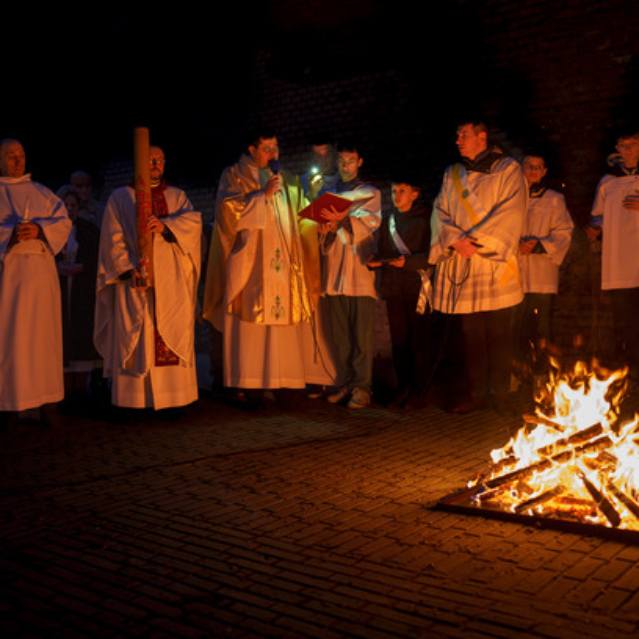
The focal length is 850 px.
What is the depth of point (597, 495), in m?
3.543
